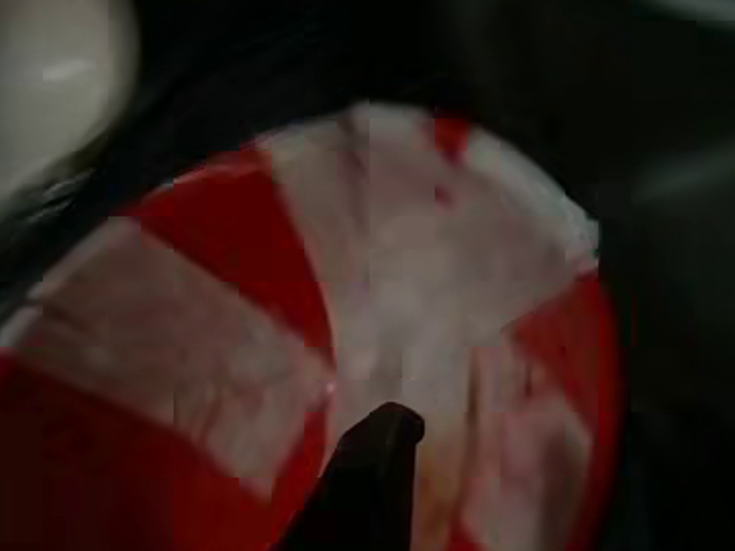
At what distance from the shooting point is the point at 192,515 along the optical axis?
0.198 metres

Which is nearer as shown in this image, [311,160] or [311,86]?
[311,160]

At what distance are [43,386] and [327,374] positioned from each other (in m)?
0.065

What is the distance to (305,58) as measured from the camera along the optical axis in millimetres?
324

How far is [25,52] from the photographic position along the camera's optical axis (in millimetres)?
315

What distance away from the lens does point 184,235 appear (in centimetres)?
20.3

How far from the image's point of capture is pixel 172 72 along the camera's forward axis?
30.5 centimetres

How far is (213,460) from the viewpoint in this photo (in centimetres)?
20.3

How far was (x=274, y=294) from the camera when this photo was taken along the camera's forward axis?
0.679 feet

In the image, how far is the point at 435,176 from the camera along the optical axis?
0.174 m

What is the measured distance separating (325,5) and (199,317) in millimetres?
182

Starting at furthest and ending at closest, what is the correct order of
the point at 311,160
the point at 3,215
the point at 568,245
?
the point at 3,215
the point at 311,160
the point at 568,245

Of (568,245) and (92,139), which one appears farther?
(92,139)

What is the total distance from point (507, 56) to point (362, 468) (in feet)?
1.173

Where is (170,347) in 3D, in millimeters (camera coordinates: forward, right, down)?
(208, -48, 18)

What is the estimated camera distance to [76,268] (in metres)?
0.200

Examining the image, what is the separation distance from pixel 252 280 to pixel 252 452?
4.2cm

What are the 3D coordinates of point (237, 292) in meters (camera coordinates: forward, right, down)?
(0.209, -0.032, 0.004)

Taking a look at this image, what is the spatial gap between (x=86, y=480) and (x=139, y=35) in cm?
17.8

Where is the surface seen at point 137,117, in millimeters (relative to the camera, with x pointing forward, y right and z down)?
(303, -80, -56)

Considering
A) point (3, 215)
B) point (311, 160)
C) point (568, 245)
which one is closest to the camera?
point (568, 245)

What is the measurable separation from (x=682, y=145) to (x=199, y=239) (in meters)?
0.355

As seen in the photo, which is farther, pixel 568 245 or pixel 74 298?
pixel 74 298
